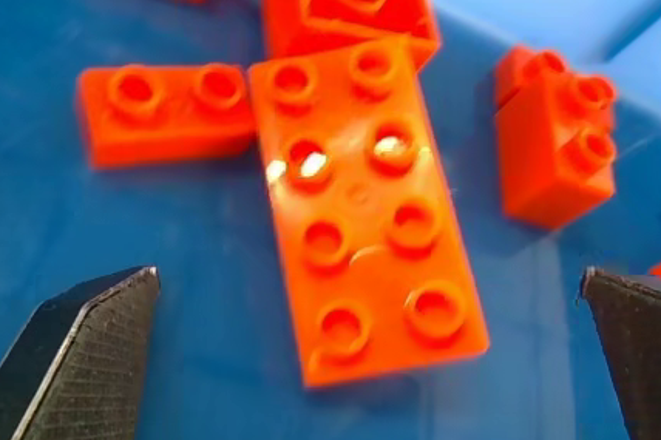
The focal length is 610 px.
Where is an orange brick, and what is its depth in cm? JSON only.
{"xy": [383, 297], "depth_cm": 10.5}
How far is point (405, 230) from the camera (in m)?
0.11
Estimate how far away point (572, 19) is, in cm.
16.8
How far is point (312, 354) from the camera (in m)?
0.10
